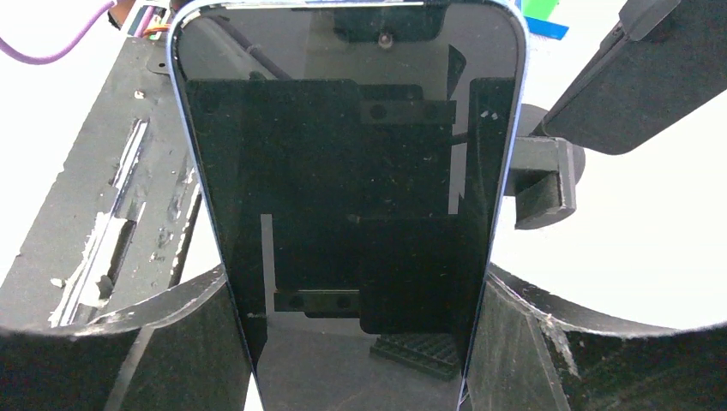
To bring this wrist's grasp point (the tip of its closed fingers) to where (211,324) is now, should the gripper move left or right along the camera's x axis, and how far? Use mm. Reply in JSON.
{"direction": "left", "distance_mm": 36}

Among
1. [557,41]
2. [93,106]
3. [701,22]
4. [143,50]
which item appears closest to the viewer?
[701,22]

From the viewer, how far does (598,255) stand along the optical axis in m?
0.337

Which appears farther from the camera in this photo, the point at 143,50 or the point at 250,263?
the point at 143,50

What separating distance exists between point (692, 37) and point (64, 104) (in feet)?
1.556

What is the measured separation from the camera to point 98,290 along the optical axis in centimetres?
27.1

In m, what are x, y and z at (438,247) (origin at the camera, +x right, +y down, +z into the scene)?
(0.019, 0.010, 0.091)

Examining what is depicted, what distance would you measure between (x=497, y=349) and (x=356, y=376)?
0.146 feet

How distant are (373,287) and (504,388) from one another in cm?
4.1

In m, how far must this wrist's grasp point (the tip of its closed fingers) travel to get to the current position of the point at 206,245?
0.194

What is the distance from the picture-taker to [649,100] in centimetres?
23.0

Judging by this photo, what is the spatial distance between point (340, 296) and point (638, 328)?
0.064 metres

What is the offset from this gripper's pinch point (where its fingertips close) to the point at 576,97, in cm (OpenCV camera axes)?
(14.2, -8.9, 9.2)

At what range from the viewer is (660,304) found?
0.321m

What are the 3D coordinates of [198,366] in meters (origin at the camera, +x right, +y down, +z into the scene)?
(-0.038, 0.037, 0.085)

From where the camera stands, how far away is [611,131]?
0.254 meters

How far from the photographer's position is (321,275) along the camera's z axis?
0.095m

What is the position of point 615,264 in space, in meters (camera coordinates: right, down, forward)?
(0.231, 0.052, 0.334)

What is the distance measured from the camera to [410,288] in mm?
97

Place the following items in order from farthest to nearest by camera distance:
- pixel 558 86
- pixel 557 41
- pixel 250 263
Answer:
pixel 557 41
pixel 558 86
pixel 250 263

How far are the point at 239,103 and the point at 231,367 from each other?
75mm

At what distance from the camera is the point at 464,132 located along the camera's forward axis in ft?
0.255

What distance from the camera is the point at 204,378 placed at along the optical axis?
0.088m

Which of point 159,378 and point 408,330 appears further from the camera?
point 408,330

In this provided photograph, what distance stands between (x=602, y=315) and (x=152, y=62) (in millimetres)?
426

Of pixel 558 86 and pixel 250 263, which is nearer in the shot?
pixel 250 263

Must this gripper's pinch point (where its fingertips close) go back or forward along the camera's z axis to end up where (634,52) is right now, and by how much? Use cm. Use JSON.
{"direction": "forward", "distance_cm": 6.0}
